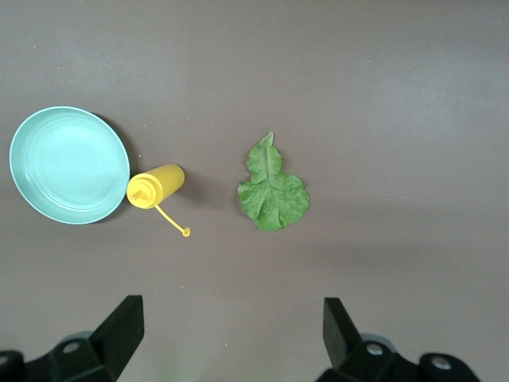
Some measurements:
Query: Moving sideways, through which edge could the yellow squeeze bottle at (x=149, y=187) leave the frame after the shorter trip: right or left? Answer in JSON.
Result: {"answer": "left"}
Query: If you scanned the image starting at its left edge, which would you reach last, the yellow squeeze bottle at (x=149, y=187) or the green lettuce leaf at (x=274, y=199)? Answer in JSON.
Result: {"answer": "the green lettuce leaf"}
